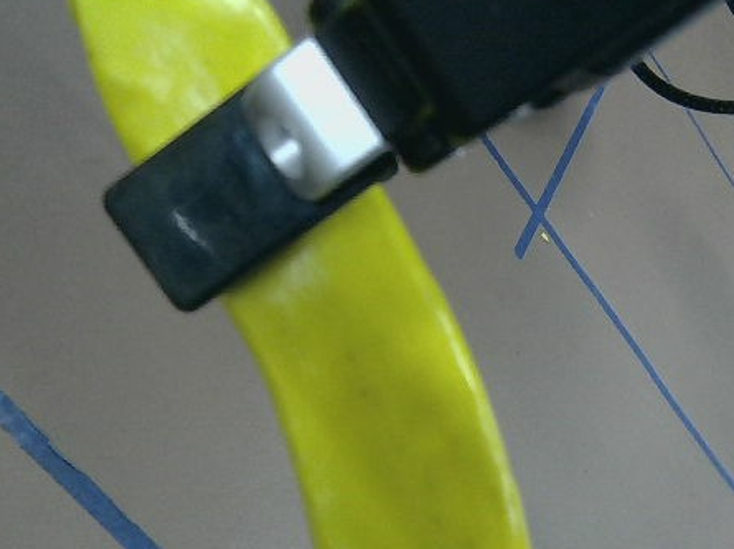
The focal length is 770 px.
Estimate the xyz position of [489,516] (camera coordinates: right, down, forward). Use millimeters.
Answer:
(19, 39, 123)

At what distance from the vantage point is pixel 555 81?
91 mm

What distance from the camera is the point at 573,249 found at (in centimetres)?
62.2

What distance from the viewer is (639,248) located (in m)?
0.70

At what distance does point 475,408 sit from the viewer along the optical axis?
0.404 ft

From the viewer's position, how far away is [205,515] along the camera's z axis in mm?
331

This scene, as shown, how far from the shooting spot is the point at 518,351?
0.53 metres

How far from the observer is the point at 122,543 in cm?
30.2

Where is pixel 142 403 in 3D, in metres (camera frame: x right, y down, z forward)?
(-0.097, 0.055, 0.328)

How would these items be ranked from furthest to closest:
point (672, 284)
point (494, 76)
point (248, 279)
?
point (672, 284)
point (248, 279)
point (494, 76)

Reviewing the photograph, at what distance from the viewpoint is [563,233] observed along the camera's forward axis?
24.39 inches

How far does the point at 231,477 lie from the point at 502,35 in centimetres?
29.3

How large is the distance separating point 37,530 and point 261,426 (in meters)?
0.11

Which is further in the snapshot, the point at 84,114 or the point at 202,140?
the point at 84,114

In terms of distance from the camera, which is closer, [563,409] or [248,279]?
[248,279]

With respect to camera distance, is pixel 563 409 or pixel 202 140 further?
pixel 563 409

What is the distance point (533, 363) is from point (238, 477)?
256mm

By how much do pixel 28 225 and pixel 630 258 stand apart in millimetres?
528

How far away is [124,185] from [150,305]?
0.817 ft

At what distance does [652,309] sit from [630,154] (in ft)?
0.55

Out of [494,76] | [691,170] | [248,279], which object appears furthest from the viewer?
[691,170]

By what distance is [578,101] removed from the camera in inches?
28.17

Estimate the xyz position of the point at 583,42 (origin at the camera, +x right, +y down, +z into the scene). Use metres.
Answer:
(0.024, -0.026, 0.087)
